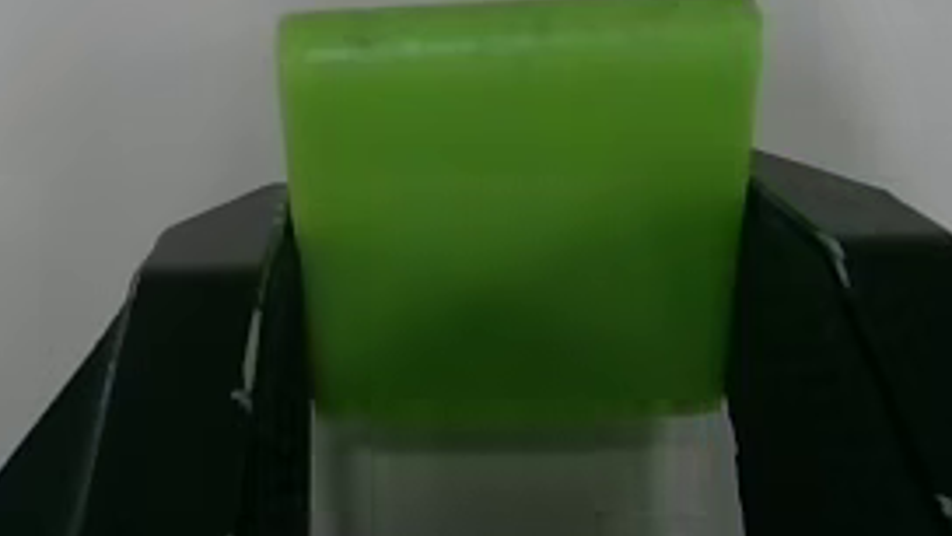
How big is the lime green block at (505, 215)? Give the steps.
Physical size ≈ 2.8 cm
Opposite edges: (296, 228), (743, 202)
Apparent size = sqrt((743 - 296)^2 + (228 - 202)^2) = 448 px
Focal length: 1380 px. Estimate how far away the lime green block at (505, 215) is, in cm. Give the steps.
Distance = focal length * physical size / apparent size = 1380 * 2.8 / 448 = 8.6 cm
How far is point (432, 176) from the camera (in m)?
0.085
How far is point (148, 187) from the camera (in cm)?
12.1
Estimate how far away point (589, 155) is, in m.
0.084
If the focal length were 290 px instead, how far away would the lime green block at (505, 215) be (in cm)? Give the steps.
Distance = focal length * physical size / apparent size = 290 * 2.8 / 448 = 1.8 cm
